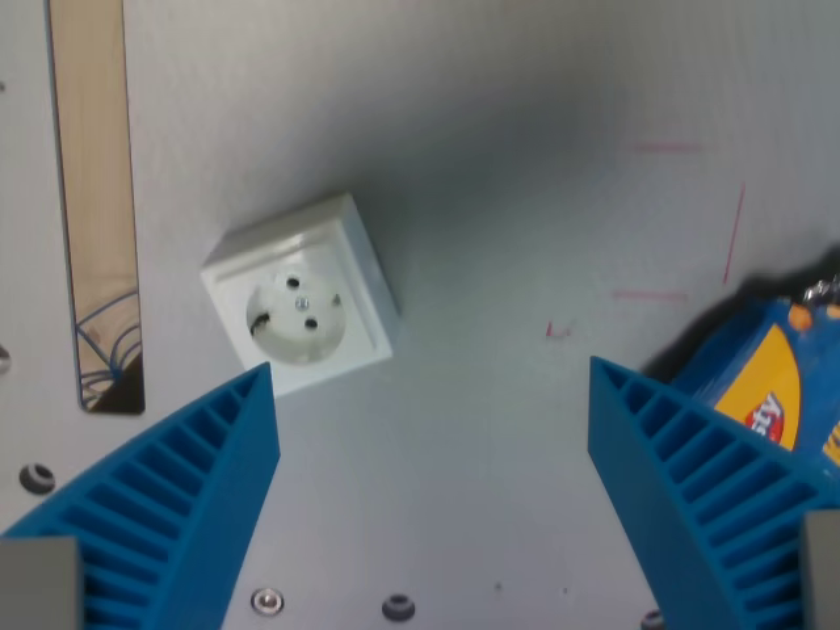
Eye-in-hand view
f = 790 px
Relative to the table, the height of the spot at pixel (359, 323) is 5.1 cm.
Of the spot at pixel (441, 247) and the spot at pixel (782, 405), the spot at pixel (782, 405) is higher.
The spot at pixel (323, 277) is 4.6 cm above the table.
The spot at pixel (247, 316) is 4.5 cm above the table.
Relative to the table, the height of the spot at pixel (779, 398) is 3.1 cm.
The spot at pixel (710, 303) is 0.0 cm above the table.
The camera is 34.7 cm above the table.
